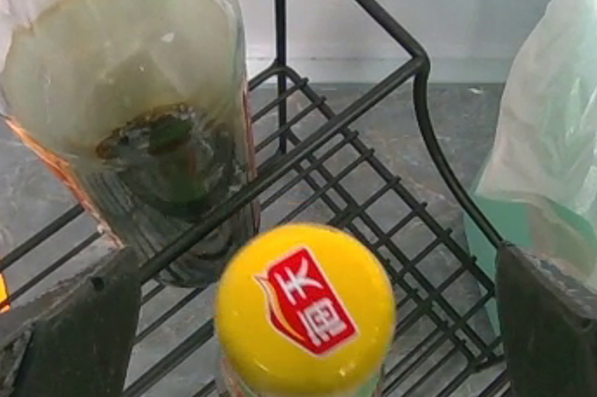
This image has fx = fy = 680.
**If this image were projected onto a see-through screen, is the sauce bottle near (x=113, y=51) on the left or right for viewers behind the screen?
[A] left
[B] right**
B

**If the sauce bottle near (x=113, y=51) gets towed away from the middle of the image, which side goes first, left or right?
[A] right
[B] left**
B

